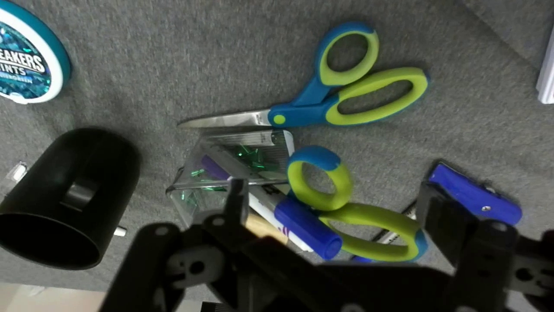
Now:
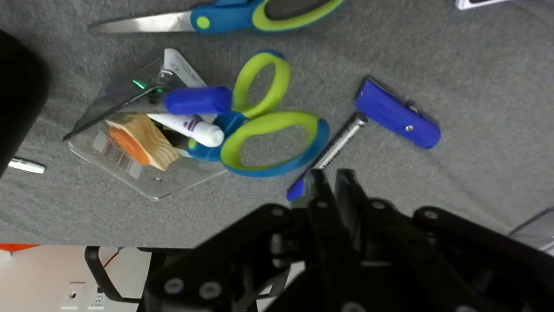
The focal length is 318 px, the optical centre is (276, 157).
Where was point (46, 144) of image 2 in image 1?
[130, 211]
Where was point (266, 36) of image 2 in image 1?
[337, 127]
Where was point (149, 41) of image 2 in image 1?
[227, 131]
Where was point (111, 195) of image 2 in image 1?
hidden
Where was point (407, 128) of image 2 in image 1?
[483, 208]
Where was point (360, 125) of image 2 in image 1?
hidden
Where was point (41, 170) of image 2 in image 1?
[123, 233]
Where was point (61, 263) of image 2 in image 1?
hidden
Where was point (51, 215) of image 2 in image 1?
hidden
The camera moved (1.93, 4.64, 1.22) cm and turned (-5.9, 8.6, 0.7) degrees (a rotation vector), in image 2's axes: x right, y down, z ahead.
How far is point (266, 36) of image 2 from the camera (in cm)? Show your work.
Match in image 1: (337, 127)
Lens distortion: small
With the camera's turn undone = (337, 127) rotated by (5.9, -8.6, -0.7) degrees = (288, 94)
Parallax in y = 94 - 36 = 58 px
Pixels from centre = 94 - 157 = -63 px
Depth = (focal length * move down - pixels from centre * move ahead) / parallax = (318 * 4.64 - (-63) * 1.22) / 58 = (1475.52 - (-76.86)) / 58 = 1552.38 / 58 = 26.8 cm
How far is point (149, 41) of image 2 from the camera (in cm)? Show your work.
Match in image 1: (227, 131)
Lens distortion: small
With the camera's turn undone = (227, 131) rotated by (5.9, -8.6, -0.7) degrees = (175, 97)
Parallax in y = 97 - 41 = 56 px
Pixels from centre = 97 - 157 = -60 px
Depth = (focal length * move down - pixels from centre * move ahead) / parallax = (318 * 4.64 - (-60) * 1.22) / 56 = (1475.52 - (-73.2)) / 56 = 1548.72 / 56 = 27.7 cm
